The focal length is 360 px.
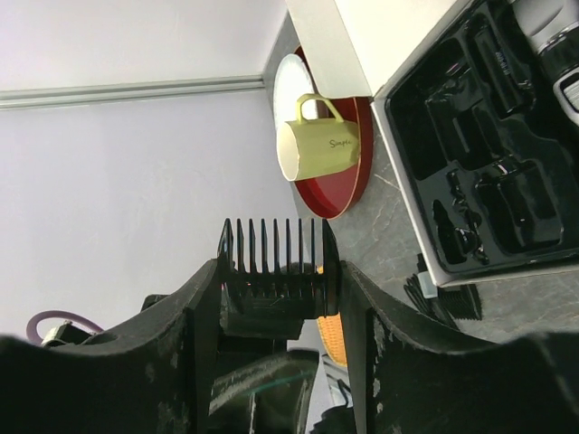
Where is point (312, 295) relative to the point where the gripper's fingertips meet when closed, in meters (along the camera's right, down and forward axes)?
(0.012, 0.011, -0.003)

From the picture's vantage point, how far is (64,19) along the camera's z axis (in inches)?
23.62

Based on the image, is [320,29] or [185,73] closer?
[320,29]

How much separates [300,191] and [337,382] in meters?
0.446

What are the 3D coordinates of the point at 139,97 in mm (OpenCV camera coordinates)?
(-356, -290, 844)

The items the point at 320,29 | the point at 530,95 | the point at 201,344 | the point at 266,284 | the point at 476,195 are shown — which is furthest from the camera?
the point at 320,29

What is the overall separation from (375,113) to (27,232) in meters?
0.743

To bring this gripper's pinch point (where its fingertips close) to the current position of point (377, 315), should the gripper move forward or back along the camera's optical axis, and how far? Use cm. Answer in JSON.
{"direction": "back", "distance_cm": 6.2}

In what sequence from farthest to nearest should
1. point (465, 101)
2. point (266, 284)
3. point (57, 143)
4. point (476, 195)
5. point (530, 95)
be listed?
point (57, 143) > point (465, 101) > point (476, 195) > point (530, 95) > point (266, 284)

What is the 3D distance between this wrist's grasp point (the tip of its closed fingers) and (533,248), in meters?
0.209

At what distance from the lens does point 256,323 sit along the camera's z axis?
0.665 ft

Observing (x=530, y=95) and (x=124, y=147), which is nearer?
(x=530, y=95)

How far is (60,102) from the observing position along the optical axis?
31.08 inches

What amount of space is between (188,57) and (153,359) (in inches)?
33.13

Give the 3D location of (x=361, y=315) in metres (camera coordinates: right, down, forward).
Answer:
(0.020, 0.026, 0.095)

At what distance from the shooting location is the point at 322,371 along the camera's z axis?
2.844 feet

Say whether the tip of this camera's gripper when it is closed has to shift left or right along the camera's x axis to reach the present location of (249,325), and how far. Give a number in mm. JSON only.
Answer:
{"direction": "left", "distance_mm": 20}

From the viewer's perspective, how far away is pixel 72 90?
0.797 m

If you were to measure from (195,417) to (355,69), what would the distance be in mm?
375

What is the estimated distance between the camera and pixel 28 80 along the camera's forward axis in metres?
0.737

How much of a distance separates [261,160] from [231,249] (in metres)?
0.788

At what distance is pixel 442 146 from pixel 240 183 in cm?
60.6

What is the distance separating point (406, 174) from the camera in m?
0.360

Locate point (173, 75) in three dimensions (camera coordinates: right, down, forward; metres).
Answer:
(-0.273, -0.340, 0.839)

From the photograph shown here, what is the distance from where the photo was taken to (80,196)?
77.2cm

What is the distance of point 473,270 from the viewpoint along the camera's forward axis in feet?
0.993

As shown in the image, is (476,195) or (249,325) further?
(476,195)
